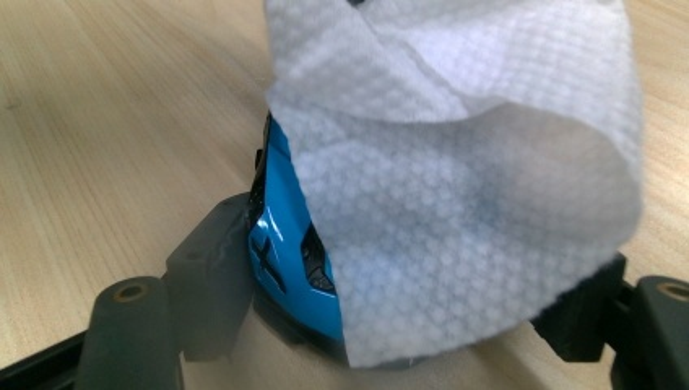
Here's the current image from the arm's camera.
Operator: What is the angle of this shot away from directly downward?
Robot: 30 deg
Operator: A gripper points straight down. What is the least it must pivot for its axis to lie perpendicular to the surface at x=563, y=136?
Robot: 54 deg
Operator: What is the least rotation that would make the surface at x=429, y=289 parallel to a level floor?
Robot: 15 deg
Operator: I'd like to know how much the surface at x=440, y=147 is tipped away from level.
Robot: 38 deg
